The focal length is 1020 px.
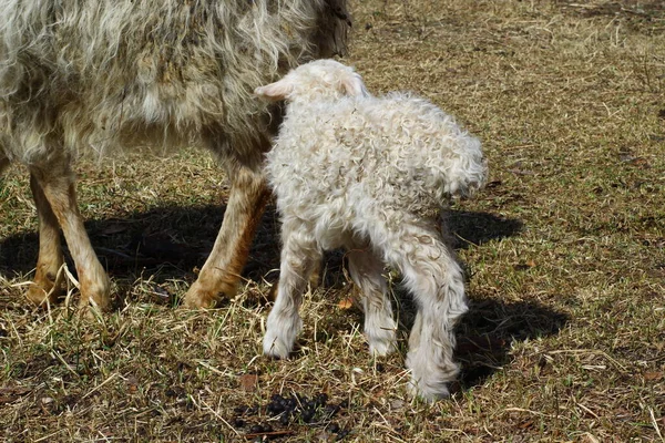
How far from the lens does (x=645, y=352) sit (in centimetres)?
383

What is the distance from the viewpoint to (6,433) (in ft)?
11.7

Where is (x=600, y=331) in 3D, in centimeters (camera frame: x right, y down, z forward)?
(104, 43, 399)

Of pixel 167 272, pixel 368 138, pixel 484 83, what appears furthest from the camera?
pixel 484 83

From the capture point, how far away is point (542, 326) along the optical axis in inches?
161

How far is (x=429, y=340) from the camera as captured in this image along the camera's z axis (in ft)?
11.3

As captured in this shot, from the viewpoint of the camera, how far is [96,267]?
4.49 metres

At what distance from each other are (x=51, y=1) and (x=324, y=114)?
4.04 feet

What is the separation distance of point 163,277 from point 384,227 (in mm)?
1788

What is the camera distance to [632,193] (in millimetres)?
5523

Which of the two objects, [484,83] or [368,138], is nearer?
[368,138]

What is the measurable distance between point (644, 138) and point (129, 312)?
353cm

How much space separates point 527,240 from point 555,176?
988mm

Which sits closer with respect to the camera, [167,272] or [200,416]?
[200,416]

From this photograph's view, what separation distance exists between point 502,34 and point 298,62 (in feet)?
16.9

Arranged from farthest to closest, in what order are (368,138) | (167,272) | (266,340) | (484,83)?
(484,83)
(167,272)
(266,340)
(368,138)

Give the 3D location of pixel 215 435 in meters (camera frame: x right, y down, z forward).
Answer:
(-0.40, 0.73, 3.48)

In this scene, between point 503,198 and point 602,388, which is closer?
point 602,388

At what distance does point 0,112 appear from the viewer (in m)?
4.23

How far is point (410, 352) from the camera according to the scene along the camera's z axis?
367cm

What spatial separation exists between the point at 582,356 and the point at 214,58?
1.81 metres

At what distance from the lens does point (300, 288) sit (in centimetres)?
388

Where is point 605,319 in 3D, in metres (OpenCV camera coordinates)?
(1.09, 0.39, 4.08)
